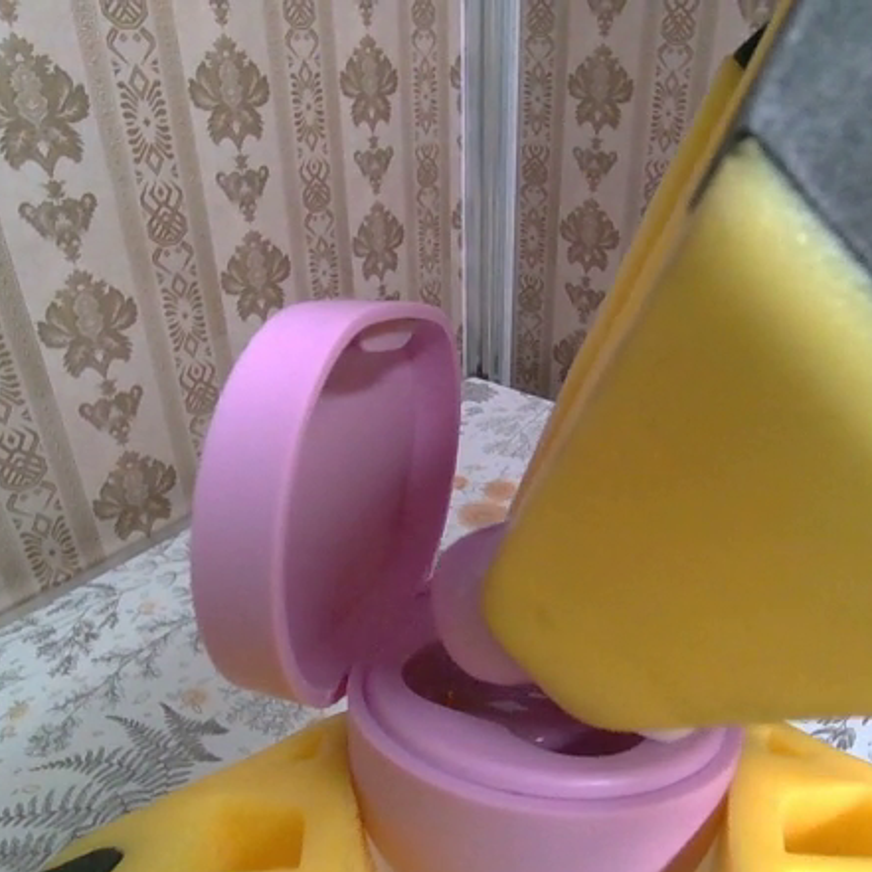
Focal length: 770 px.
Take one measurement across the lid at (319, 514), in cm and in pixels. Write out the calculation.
Actual span ≈ 3.6 cm
Edges: (295, 698), (349, 300)
Span in pixels = √((349 - 295)² + (698 - 300)²) = 402 px
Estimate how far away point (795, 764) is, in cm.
7.3
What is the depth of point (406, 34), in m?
0.67
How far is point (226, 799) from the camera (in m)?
0.07
